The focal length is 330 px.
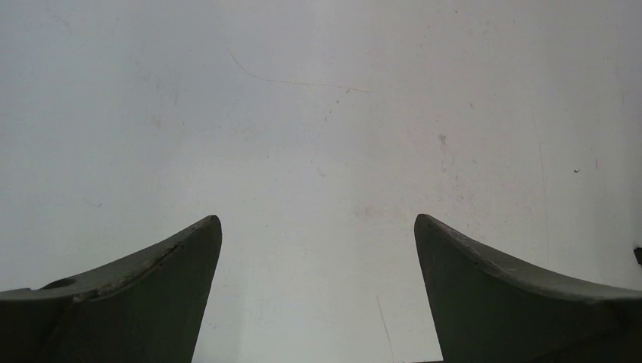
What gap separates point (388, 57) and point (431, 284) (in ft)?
1.12

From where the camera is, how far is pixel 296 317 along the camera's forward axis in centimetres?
33.2

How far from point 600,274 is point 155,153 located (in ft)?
2.00

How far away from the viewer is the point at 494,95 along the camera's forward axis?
1.474ft

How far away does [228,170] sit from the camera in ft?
1.08

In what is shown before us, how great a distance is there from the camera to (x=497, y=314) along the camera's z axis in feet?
0.26

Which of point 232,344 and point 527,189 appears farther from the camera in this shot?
point 527,189

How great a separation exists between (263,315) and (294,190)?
131 millimetres

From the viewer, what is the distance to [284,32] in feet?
1.20

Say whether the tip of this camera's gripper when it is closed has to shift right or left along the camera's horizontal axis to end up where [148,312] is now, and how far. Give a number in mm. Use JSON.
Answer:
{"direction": "left", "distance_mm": 44}

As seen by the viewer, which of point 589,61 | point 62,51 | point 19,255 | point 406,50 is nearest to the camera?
point 19,255

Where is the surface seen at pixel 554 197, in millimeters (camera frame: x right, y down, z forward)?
(330, 21, 460)

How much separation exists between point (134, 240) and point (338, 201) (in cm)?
20.3

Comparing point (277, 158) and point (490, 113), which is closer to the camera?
point (277, 158)

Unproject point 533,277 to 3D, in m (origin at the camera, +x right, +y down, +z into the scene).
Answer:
(0.049, 0.022, 0.075)

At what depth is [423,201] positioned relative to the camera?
1.293 ft

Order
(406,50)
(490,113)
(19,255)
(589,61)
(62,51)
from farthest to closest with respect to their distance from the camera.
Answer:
(589,61), (490,113), (406,50), (62,51), (19,255)

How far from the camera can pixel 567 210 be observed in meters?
0.47

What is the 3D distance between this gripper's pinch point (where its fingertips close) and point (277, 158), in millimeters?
207

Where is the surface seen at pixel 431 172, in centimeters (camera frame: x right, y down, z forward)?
(13.3, -1.3, 40.2)

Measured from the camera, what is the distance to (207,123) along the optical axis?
1.080 ft

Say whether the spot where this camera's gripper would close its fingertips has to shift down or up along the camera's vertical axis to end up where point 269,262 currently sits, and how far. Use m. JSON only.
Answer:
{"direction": "down", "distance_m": 0.063}

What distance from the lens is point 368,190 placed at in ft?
1.23

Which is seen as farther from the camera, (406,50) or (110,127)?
(406,50)

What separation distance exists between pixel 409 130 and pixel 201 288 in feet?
1.09

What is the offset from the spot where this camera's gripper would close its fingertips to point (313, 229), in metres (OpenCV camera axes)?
(-0.009, 0.033, 0.200)

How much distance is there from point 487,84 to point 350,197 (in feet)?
0.86
